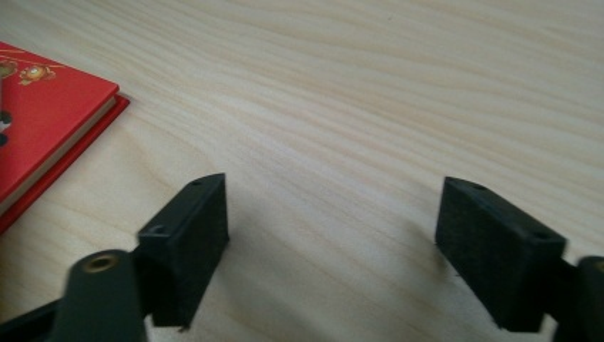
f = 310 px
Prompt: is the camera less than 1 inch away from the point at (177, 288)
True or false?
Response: false

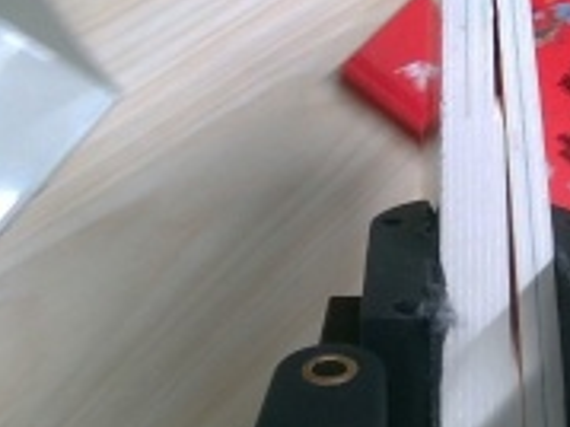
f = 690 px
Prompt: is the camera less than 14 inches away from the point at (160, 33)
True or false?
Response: true

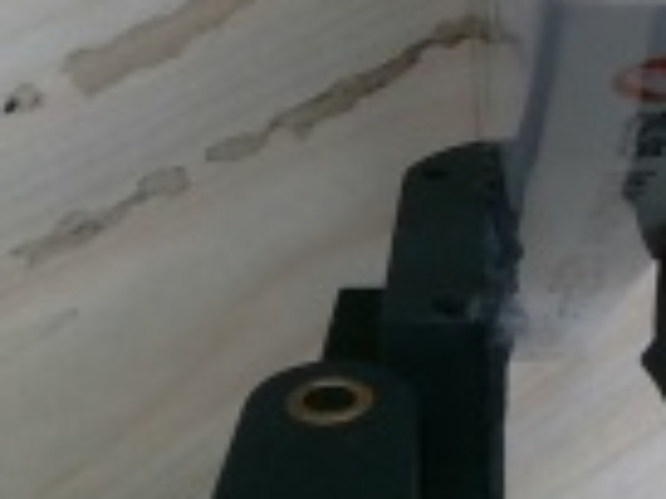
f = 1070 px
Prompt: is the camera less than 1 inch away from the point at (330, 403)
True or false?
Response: false

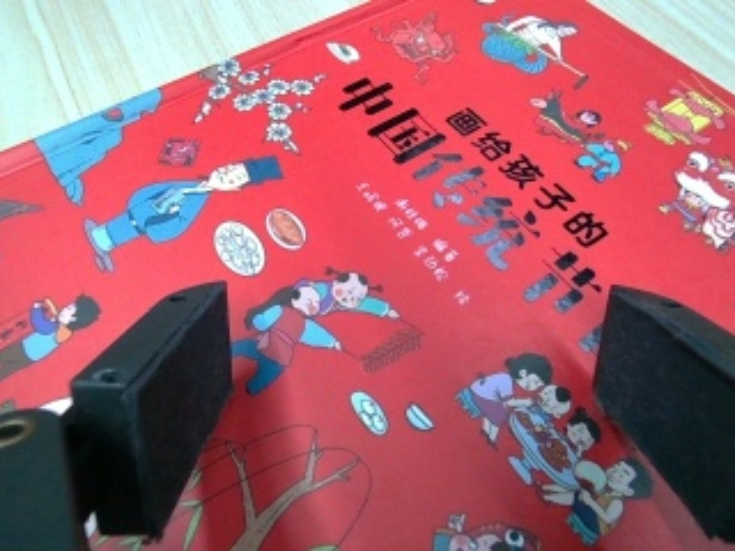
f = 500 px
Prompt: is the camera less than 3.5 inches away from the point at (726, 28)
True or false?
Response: false

